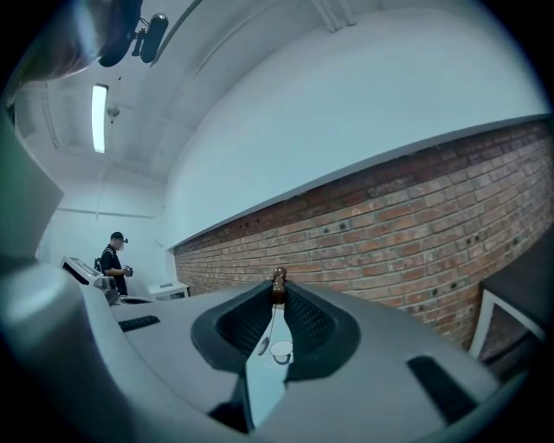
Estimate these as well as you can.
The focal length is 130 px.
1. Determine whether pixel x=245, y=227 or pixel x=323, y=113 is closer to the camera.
Pixel x=323, y=113
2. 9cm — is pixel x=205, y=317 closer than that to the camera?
Yes
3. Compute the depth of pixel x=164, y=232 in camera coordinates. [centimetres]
226.0cm
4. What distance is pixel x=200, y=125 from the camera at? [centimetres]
153.1cm
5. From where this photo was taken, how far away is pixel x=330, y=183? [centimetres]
64.1cm
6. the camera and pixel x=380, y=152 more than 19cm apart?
Yes
